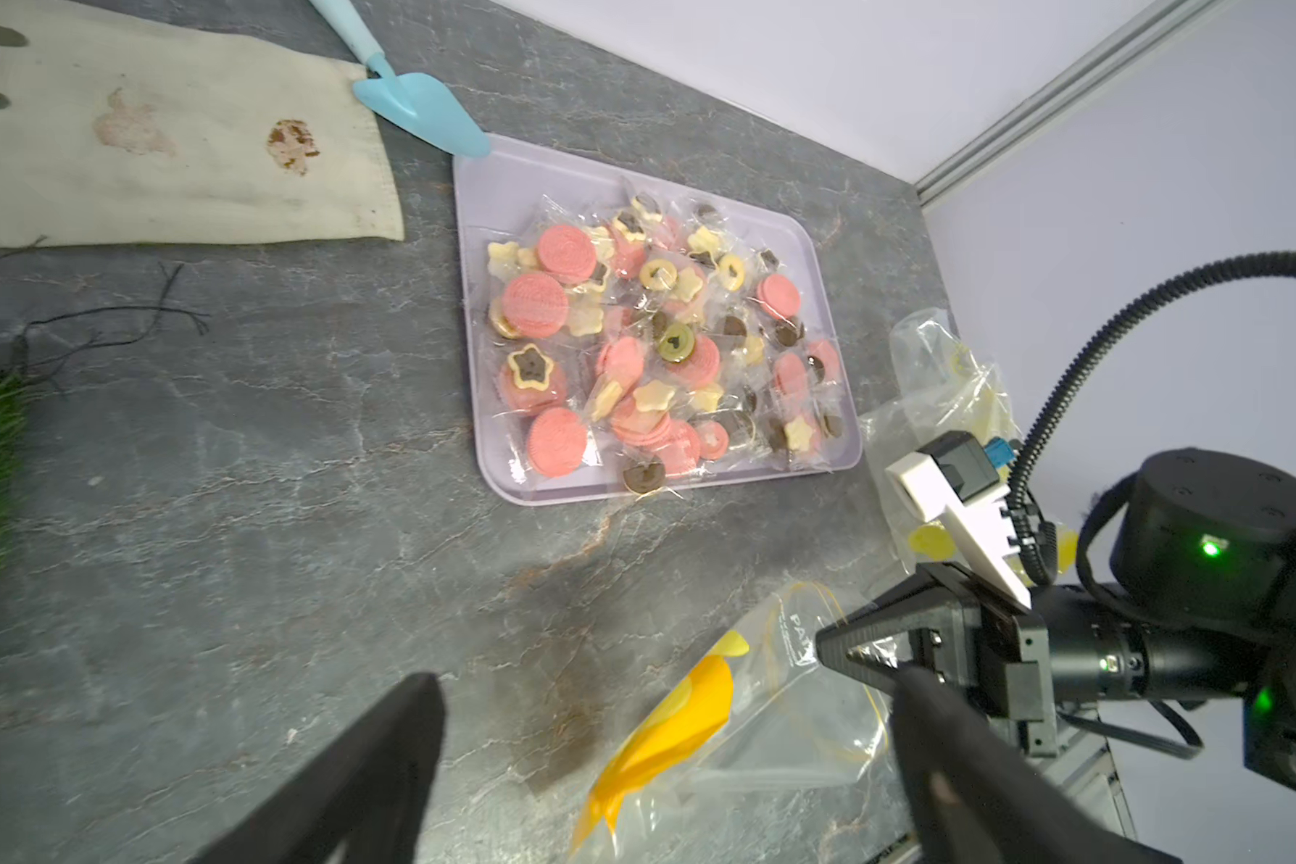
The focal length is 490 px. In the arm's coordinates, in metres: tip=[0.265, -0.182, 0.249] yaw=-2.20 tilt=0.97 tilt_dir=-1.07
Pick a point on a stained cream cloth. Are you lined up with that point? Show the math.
Stained cream cloth: pixel (164, 133)
Going straight down, the gripper lands at: (443, 655)
Gap right in the image ≈ -0.184 m
Gap up in the image ≈ 0.254 m
Image right, in the arm's axes = (cos(yaw), sin(yaw)) = (cos(-2.20), sin(-2.20)) = (-0.589, -0.808)
Image up, in the arm's axes = (-sin(yaw), cos(yaw)) = (0.808, -0.589)
Move = gap right * image right + gap up * image up = -0.184 * (-0.589, -0.808) + 0.254 * (0.808, -0.589) = (0.314, -0.001) m
Target = tip + move = (0.265, -0.182) + (0.314, -0.001) = (0.579, -0.183) m
Distance to move = sqrt(0.314^2 + (-0.001)^2) = 0.314 m
Lined up (within 0.02 m)? 0.314 >= 0.02, so no
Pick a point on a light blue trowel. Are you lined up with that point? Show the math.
Light blue trowel: pixel (411, 99)
Going straight down, the gripper lands at: (443, 655)
Gap right in the image ≈ -0.075 m
Gap up in the image ≈ 0.349 m
Image right, in the arm's axes = (cos(yaw), sin(yaw)) = (cos(-2.20), sin(-2.20)) = (-0.589, -0.808)
Image up, in the arm's axes = (-sin(yaw), cos(yaw)) = (0.808, -0.589)
Move = gap right * image right + gap up * image up = -0.075 * (-0.589, -0.808) + 0.349 * (0.808, -0.589) = (0.326, -0.145) m
Target = tip + move = (0.265, -0.182) + (0.326, -0.145) = (0.591, -0.327) m
Distance to move = sqrt(0.326^2 + (-0.145)^2) = 0.357 m
Lined up (within 0.02 m)? 0.357 >= 0.02, so no
